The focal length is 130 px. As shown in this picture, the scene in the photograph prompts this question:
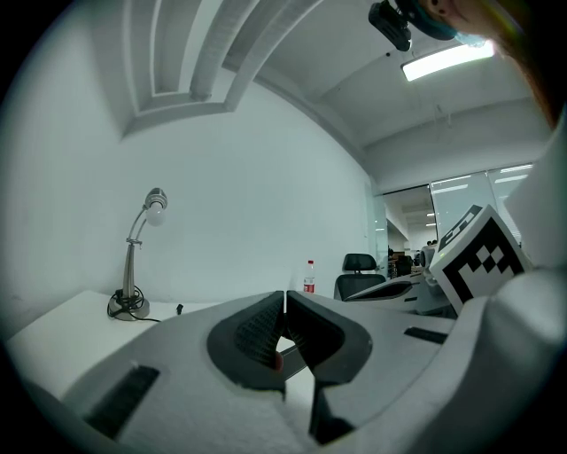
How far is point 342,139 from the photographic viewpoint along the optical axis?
184.5 centimetres

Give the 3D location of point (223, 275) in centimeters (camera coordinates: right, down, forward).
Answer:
(-29.0, 23.5, 58.9)

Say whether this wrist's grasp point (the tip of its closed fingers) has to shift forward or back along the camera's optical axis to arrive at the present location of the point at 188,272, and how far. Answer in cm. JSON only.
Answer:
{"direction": "forward", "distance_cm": 38.7}

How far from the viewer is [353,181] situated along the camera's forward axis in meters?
1.516

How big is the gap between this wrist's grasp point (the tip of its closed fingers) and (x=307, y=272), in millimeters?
697

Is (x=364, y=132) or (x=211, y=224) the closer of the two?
(x=211, y=224)

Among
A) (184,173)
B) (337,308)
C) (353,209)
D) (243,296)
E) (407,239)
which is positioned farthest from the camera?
(407,239)

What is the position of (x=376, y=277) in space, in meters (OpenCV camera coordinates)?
(0.901, 0.499, 1.120)

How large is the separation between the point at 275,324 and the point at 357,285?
1.289 metres

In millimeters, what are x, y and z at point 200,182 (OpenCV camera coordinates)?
(-402, -213, 566)

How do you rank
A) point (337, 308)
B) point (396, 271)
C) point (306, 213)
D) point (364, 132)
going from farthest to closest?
1. point (396, 271)
2. point (364, 132)
3. point (306, 213)
4. point (337, 308)

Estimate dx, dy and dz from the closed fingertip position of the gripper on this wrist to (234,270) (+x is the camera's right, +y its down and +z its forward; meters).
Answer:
(-0.255, 0.162, 0.511)

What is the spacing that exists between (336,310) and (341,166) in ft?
5.358

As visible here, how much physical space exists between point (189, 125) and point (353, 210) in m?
1.628

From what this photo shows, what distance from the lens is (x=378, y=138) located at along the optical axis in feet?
6.928

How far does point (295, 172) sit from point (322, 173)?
0.335 m

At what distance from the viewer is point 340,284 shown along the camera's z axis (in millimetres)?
1080

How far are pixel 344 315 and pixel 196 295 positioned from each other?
66.9 centimetres

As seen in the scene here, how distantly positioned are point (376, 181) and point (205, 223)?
2909 millimetres

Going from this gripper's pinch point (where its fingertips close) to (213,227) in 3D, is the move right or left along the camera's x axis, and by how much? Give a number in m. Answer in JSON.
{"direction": "left", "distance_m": 0.342}

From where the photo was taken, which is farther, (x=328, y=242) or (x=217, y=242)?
(x=328, y=242)

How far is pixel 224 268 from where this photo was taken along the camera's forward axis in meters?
0.596

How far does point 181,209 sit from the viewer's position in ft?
1.665

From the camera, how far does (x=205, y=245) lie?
1.833 feet

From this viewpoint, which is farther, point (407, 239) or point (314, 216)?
point (407, 239)

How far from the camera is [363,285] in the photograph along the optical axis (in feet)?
3.552

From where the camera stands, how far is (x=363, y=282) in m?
1.097
